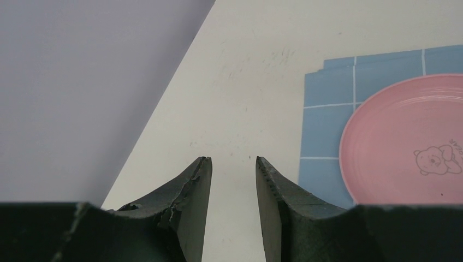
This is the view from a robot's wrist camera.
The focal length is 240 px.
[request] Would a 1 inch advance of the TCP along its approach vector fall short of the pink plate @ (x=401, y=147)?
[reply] yes
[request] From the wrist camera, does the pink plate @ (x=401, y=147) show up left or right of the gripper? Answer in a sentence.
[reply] Relative to the end effector, the pink plate @ (x=401, y=147) falls on the right.
